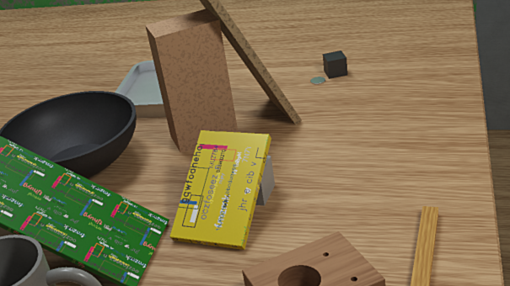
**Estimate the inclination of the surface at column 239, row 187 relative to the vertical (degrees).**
62 deg.

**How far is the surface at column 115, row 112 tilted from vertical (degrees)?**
30 deg.

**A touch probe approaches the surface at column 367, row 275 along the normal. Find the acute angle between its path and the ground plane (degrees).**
90 deg.

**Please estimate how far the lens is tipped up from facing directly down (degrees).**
59 deg.

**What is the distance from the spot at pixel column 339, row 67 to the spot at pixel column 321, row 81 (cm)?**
3 centimeters.

